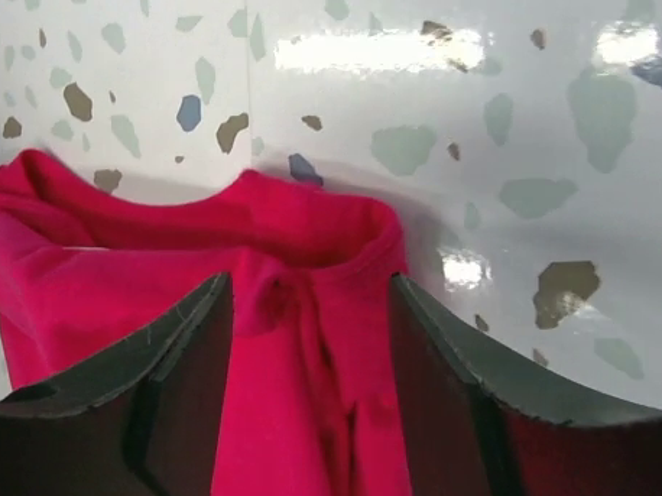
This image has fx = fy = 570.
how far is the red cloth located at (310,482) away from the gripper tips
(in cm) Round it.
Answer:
9 centimeters
